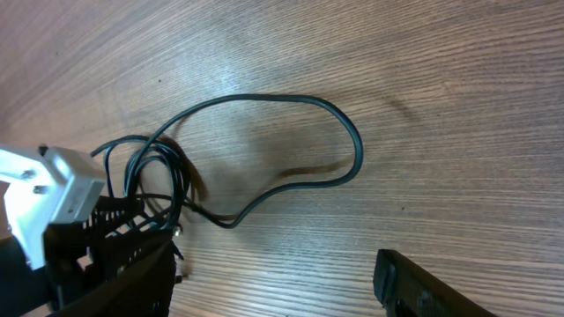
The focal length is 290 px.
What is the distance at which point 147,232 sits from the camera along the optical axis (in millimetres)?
248

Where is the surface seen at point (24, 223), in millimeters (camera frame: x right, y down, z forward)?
(-170, 44, 188)

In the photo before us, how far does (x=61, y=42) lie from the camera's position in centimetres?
40.4

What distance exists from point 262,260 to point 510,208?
0.226 meters

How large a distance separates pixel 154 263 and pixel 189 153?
0.854 feet

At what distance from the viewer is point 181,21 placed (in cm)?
29.3

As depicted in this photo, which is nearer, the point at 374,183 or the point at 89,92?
the point at 374,183

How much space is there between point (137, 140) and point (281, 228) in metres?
0.216

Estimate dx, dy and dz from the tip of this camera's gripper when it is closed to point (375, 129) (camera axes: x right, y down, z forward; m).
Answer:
(0.077, -0.057, 0.130)

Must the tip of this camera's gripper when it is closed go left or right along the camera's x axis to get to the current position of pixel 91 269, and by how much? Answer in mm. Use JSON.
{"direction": "left", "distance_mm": 139}

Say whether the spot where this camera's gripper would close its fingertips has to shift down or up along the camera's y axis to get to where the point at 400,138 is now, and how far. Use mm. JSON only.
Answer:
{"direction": "up", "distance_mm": 50}

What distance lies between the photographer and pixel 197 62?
11.59 inches

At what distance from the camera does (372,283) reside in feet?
0.839

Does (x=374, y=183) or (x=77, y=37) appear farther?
(x=77, y=37)

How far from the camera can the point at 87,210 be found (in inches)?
8.31

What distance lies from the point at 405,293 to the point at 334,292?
222 millimetres

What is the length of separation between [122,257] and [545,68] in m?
0.314

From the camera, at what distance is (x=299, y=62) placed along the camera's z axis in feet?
0.798

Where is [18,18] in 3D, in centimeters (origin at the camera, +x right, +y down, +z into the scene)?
(-40.8, -21.8, 44.4)

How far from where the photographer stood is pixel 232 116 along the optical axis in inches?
11.36

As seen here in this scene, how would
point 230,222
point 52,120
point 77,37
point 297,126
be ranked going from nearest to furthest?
point 297,126, point 230,222, point 77,37, point 52,120

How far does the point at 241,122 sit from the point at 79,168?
142mm

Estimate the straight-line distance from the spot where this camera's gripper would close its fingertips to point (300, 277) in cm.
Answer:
21.8

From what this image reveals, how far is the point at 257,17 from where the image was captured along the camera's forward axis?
25.2cm

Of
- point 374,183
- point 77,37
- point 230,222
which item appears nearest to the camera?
point 374,183

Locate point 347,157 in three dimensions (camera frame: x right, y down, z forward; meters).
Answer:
(0.058, -0.001, 0.241)

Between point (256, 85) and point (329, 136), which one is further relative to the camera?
point (256, 85)
